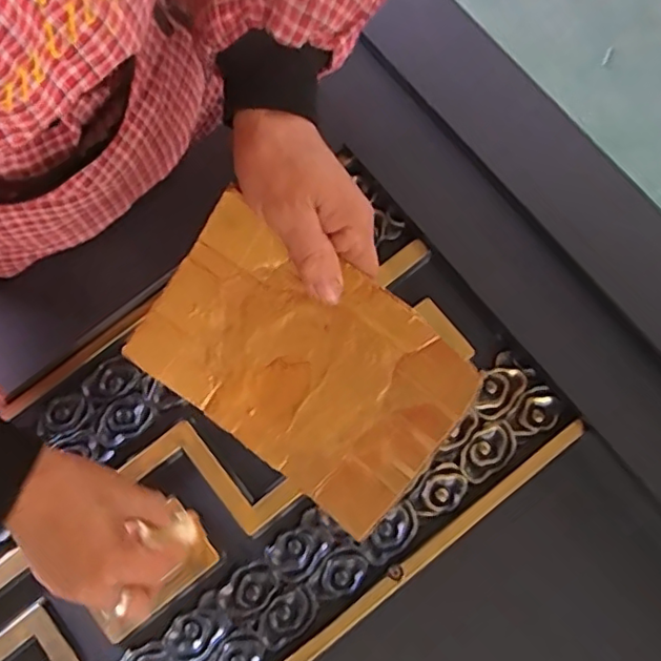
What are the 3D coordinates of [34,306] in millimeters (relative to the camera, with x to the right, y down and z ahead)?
(-221, -17, 454)

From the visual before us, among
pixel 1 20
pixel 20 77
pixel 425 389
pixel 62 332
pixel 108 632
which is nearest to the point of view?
pixel 1 20

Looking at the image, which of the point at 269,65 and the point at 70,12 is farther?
the point at 269,65

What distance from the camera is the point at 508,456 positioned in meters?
0.437

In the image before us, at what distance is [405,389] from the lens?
1.068 feet

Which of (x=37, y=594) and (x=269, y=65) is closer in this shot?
(x=269, y=65)

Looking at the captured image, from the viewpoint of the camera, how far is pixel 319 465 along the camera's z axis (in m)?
0.334

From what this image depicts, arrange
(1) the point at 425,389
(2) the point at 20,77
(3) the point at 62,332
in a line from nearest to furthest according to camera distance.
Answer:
1. (2) the point at 20,77
2. (1) the point at 425,389
3. (3) the point at 62,332

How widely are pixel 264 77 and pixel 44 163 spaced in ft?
0.457

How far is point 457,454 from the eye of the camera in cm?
43.8

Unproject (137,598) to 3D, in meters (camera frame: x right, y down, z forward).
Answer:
(-0.116, 0.160, 0.361)

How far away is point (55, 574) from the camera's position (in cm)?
32.8

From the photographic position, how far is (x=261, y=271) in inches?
13.39

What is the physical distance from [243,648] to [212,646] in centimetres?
2.1

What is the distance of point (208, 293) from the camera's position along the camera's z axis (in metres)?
0.342

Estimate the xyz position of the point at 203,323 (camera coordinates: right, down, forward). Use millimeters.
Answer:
(-71, -3, 344)

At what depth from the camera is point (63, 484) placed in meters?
0.338

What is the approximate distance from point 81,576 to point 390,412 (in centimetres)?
19.0

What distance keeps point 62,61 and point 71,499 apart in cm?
22.4

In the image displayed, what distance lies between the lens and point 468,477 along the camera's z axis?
1.426 feet

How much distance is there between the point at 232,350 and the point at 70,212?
0.144 metres

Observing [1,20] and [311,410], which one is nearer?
[1,20]

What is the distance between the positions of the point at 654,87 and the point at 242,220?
132.8 cm
